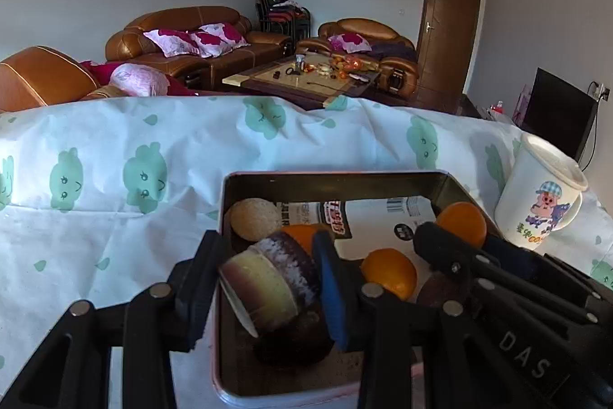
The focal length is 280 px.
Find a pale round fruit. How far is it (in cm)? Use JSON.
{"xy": [254, 218], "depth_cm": 17.7}
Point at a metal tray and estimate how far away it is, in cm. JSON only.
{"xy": [337, 178], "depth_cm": 20.9}
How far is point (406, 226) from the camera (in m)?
0.22
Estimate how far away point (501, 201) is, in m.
0.22
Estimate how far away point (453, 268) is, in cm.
9.4
